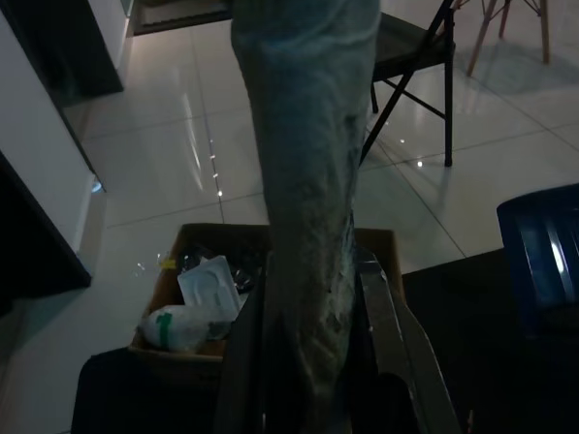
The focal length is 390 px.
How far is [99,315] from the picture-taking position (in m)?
0.82

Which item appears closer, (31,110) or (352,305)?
(352,305)

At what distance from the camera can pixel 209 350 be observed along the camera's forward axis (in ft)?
1.81

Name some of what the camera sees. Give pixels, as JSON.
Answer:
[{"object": "pale brush handle", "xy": [307, 177]}]

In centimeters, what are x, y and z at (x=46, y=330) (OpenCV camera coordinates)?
(-51.8, 24.2, 81.7)

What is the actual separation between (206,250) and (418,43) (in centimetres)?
64.6

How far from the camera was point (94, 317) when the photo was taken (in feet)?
2.69

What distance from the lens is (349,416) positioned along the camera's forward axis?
0.228 feet

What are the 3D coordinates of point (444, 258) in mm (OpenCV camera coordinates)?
(337, 91, 842)

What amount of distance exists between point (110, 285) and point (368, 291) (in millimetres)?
915

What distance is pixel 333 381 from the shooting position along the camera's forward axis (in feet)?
0.22

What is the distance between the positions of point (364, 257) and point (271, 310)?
2.7 centimetres

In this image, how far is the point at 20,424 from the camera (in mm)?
705

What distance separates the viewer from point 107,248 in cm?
94.4

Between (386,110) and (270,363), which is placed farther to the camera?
(386,110)

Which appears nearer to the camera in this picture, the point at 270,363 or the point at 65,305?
the point at 270,363

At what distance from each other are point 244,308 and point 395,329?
2.8 cm

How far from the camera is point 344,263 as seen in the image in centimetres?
6.3
